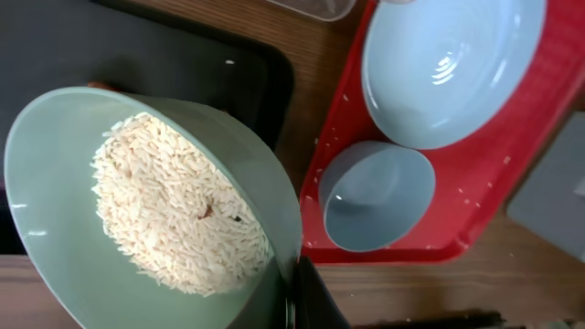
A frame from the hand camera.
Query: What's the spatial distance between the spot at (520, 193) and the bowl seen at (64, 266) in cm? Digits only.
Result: 52.5
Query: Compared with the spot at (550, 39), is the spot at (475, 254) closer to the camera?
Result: No.
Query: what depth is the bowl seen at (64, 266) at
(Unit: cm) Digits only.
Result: 12.7
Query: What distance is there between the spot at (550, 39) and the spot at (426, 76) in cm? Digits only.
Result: 15.5
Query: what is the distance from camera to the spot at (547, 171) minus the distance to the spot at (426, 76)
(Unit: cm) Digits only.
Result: 11.8
